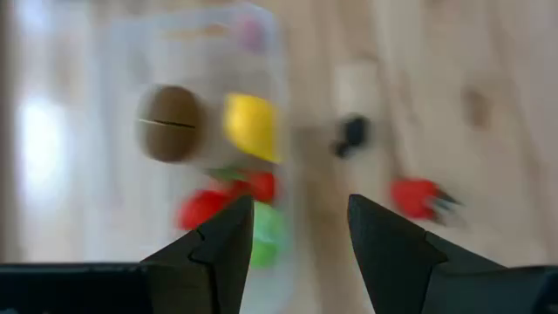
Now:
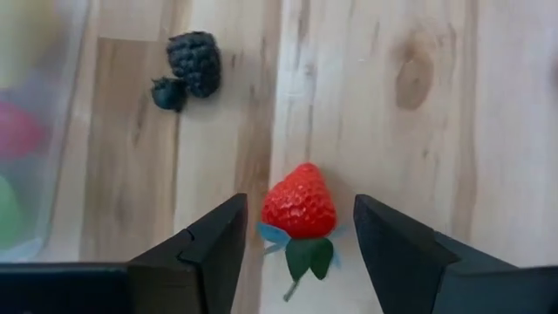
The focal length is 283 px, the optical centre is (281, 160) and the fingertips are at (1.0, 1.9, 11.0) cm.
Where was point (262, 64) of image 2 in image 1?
[387, 119]
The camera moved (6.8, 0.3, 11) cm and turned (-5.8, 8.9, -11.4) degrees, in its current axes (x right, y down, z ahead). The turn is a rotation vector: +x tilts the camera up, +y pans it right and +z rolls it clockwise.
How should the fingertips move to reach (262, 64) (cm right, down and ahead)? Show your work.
Same point in image 1: (387, 119)
Lens distortion: small
With the camera's turn undone = (387, 119) rotated by (5.8, -8.9, 11.4) degrees = (349, 109)
Parallax in x = 349 − 262 = 87 px
Pixels from centre = 349 − 281 = 68 px
Depth = (focal length × move right − pixels from centre × move ahead) / parallax = (283 × 6.8 − 68 × 11) / 87 = (1924.4 − 748) / 87 = 1176.4 / 87 = 13.5 cm
Right of the camera = (x − centre x) × depth / focal length = (262 − 281) × 13.5 / 283 = -0.9 cm
Down from the camera = (y − centre y) × depth / focal length = (64 − 160) × 13.5 / 283 = -4.6 cm
From the fingertips = (right, down, depth) − fingertips = (-0.9, -4.6, 13.5) − (1.0, 1.9, 11.0) = (-1.9, -6.5, 2.5) cm
Between the fingers? no
